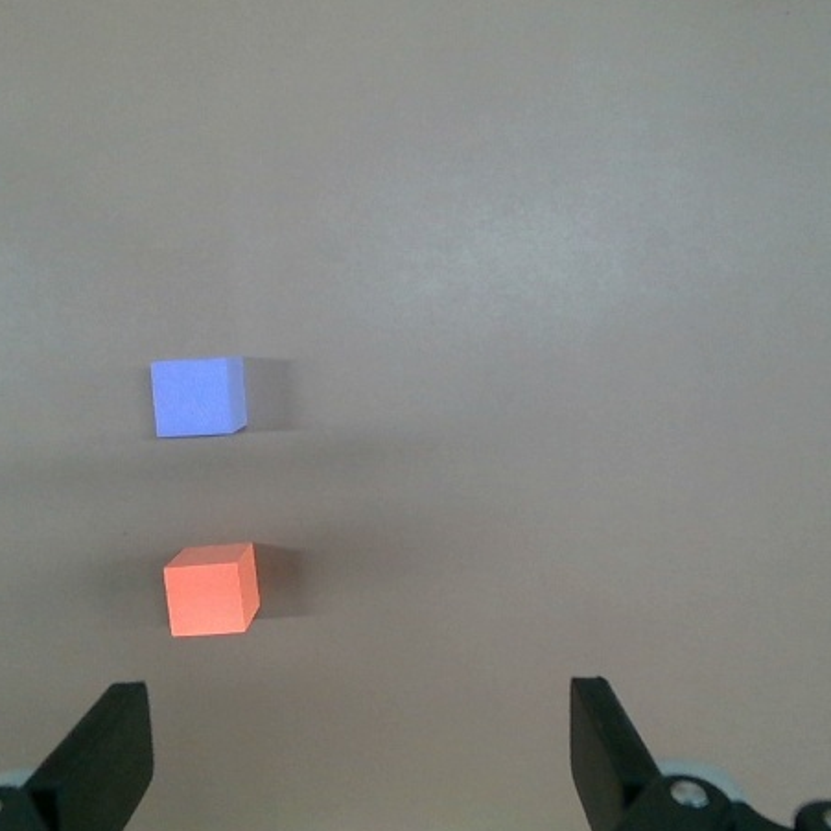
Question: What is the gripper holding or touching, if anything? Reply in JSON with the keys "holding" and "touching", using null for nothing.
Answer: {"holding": null, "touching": null}

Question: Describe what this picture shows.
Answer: A blue block and an orange block sit apart on a plain grey surface, with two dark gripper fingers visible at the bottom edge.

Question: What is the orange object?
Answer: It is a small, plain cube-shaped block.

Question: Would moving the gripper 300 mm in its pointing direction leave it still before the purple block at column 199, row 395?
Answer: yes

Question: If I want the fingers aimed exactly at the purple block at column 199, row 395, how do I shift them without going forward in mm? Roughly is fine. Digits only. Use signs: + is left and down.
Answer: [+149, -42]

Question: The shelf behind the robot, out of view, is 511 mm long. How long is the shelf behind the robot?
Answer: The shelf behind the robot is 511 mm long.

